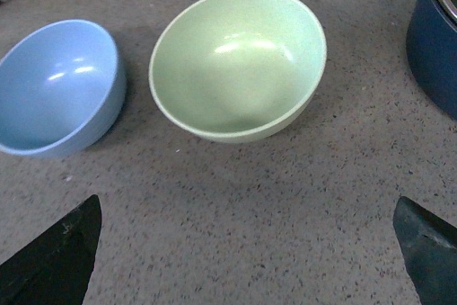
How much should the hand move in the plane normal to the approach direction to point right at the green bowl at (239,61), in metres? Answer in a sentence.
In the end effector's frame, pointing the fingers straight at the green bowl at (239,61) calls for a shift of 0.017 m right and 0.042 m down.

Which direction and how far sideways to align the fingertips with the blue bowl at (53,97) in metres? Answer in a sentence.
The lateral offset of the blue bowl at (53,97) from the gripper fingertips is 0.164 m left.

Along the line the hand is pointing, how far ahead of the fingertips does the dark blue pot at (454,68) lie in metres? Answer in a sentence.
The remaining forward travel before the fingers are even with the dark blue pot is 0.132 m.

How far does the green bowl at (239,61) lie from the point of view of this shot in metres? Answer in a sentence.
The distance between the camera and the green bowl at (239,61) comes out to 0.320 m.

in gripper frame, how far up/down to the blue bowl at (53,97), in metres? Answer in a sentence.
The up/down offset of the blue bowl at (53,97) from the tool axis, in the end effector's frame, is 0.083 m down.

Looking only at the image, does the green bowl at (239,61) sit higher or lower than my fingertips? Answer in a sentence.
In the image, the green bowl at (239,61) appears higher than the fingertips.

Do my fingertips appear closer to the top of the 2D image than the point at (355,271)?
Yes.

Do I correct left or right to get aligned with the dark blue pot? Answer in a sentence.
To reach the dark blue pot, the hand has to go right.

